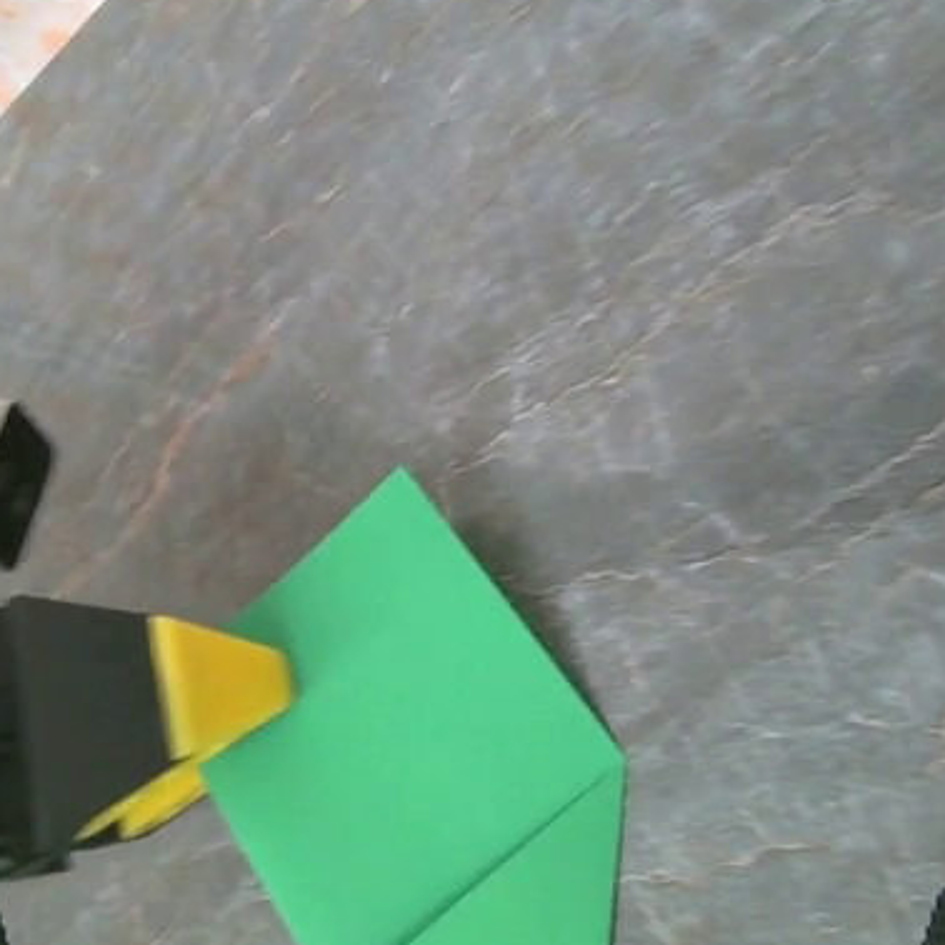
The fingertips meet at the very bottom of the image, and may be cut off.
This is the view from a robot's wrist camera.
Prompt: What advance is still needed to bring the fingertips level with the creased bright green paper sheet at (426, 813)? Use a full sentence.
Response: The creased bright green paper sheet at (426, 813) lies ahead of the gripper tips, along the gripper axis, by 11.6 cm.

Prompt: Tell me the sideways distance I'd have to cover to line up with the creased bright green paper sheet at (426, 813). Use a full sentence.
Response: Compared with the fingertips, the creased bright green paper sheet at (426, 813) sits off to the side by 0.9 cm to the left.

